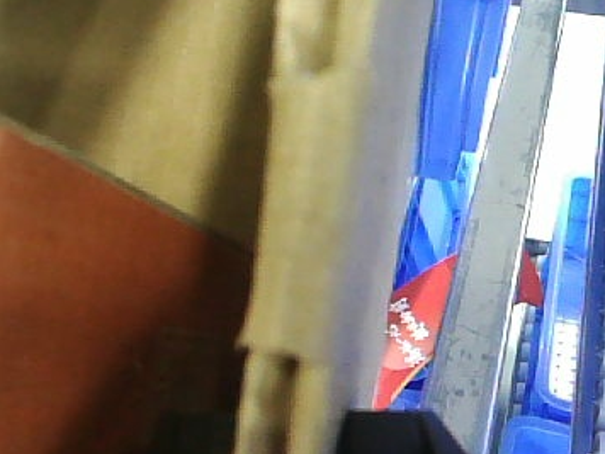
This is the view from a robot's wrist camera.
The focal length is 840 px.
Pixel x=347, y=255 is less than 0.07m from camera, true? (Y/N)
N
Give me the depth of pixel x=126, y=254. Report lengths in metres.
0.137m
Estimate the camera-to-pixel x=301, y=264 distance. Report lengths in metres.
0.082m
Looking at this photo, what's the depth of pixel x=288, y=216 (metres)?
0.083m
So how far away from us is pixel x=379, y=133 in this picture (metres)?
0.102m
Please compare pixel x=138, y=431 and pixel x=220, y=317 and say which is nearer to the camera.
Pixel x=138, y=431
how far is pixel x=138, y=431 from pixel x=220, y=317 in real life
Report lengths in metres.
0.036m
